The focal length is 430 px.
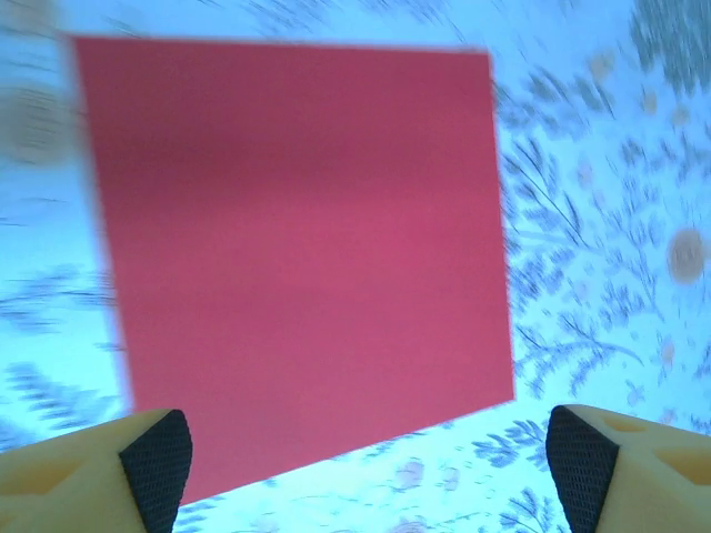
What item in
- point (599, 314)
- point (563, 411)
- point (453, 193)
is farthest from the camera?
point (599, 314)

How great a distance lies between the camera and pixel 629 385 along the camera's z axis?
0.914 ft

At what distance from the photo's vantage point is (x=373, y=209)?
0.205 metres

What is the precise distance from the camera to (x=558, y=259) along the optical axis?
0.249 metres

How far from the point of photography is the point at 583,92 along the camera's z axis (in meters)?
0.246

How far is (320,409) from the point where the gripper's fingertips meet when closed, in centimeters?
11.5

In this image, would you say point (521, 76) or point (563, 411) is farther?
point (521, 76)

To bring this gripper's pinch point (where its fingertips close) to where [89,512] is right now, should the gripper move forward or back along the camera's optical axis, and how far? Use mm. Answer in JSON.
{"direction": "back", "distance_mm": 32}

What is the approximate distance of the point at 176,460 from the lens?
88 millimetres

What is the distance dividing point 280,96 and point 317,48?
0.028m

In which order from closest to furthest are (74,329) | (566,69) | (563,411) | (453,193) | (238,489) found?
(563,411), (74,329), (238,489), (453,193), (566,69)

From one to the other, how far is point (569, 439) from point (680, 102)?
0.952 feet

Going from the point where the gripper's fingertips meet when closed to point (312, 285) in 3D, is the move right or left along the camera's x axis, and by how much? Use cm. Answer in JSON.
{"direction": "left", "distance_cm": 2.3}

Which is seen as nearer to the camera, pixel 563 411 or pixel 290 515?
pixel 563 411

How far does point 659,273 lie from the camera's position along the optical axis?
0.281 metres

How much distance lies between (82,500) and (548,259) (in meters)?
0.239

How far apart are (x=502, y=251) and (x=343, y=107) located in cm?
11.3

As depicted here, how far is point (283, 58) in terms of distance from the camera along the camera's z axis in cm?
18.5

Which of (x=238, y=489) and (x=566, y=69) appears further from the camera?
(x=566, y=69)

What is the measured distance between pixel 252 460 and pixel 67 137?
0.498ft

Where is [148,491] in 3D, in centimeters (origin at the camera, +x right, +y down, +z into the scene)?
(-3.8, 4.1, 7.8)

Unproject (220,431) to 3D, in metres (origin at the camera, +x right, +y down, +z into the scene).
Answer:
(-0.060, 0.071, 0.187)

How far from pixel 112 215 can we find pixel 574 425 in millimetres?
168

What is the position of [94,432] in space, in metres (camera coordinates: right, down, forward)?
(-0.048, 0.030, 0.078)

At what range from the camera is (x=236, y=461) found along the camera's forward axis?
0.625 feet

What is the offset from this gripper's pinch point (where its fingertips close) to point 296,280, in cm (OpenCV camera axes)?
(-3.0, -2.8, 10.0)

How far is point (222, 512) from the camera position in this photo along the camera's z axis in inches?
7.48
